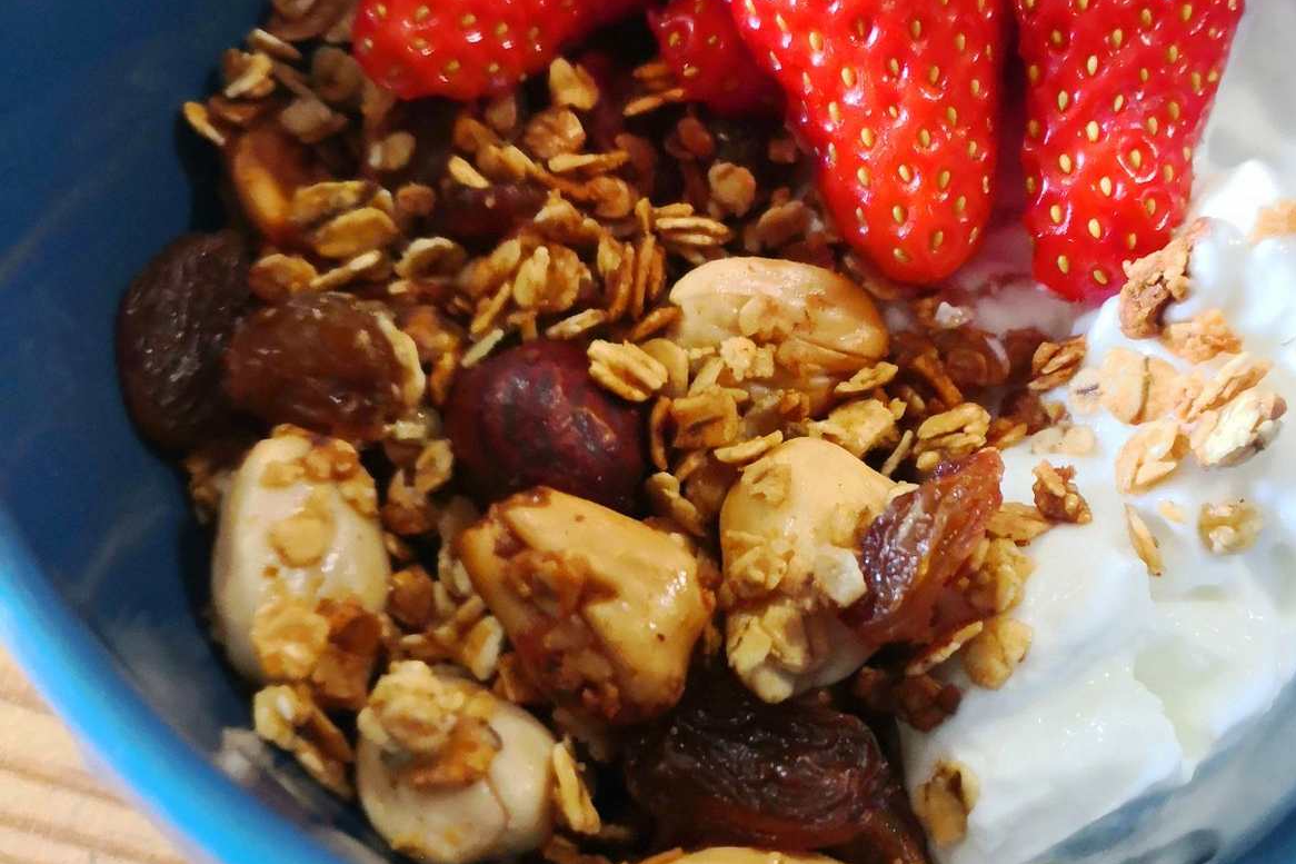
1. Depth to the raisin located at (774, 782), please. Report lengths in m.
~0.129 m
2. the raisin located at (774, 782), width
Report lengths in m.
~0.009 m
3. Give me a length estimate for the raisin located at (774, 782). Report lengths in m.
~0.017 m
